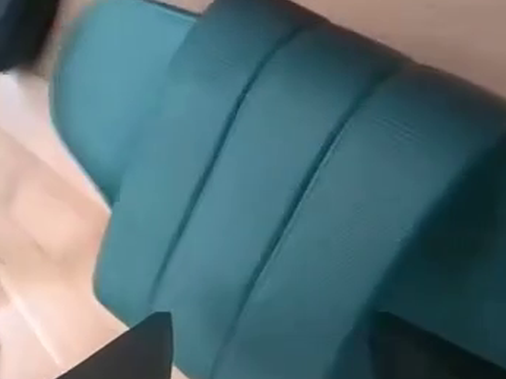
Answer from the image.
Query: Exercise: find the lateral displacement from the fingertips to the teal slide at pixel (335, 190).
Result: Right by 1.1 cm.
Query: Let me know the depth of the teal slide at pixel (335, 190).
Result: 9.8 cm.
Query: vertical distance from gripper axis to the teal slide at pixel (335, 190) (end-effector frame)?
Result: Up by 3.2 cm.
